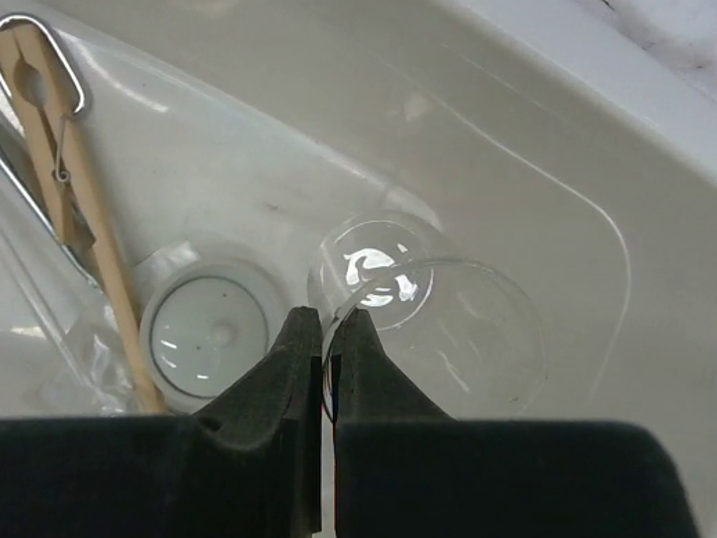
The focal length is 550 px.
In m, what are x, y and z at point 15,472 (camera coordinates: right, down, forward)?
(-0.021, 0.012, 0.033)

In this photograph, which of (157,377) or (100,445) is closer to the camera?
(100,445)

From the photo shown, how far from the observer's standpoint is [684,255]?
5.10 inches

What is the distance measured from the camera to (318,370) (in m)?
0.101

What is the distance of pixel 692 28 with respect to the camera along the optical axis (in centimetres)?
30.0

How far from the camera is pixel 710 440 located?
129 millimetres

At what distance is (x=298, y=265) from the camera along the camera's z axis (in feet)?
0.889

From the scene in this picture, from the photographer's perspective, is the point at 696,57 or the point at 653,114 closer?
the point at 653,114

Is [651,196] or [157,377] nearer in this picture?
[651,196]

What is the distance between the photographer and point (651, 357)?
144 mm

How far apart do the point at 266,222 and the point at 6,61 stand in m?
0.125

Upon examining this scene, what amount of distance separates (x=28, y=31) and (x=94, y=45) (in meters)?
0.026

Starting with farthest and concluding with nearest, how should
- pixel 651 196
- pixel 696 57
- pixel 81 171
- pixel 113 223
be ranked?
pixel 696 57 > pixel 113 223 > pixel 81 171 > pixel 651 196

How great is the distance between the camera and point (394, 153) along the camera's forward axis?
272 mm

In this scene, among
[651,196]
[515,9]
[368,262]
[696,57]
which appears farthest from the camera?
[696,57]

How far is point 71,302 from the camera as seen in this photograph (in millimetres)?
251

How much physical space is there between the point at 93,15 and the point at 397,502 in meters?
0.262

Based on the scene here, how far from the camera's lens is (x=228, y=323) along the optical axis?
242 millimetres

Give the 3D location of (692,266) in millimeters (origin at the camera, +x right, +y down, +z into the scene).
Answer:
(79, -1, 128)

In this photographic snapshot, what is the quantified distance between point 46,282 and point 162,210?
6.2 cm

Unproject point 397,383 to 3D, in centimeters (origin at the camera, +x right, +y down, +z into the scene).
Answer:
(0.6, 1.9, 9.1)

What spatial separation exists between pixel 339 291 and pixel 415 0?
0.190m

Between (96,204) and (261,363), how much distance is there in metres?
0.158
